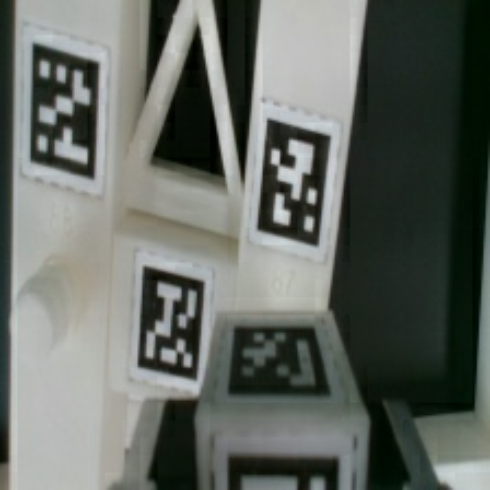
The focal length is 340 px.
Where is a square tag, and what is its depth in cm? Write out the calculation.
Position in the image: (64, 79)
Endpoints: (22, 109), (105, 111)
Size in pixels = √((105 - 22)² + (111 - 109)²) = 83 px
True size ≈ 2.3 cm
Distance = focal length × true size / size in pixels = 340 × 2.3 / 83 = 9.4 cm
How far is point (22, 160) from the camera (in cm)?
10.0
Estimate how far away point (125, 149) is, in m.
0.108
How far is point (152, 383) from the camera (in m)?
0.111
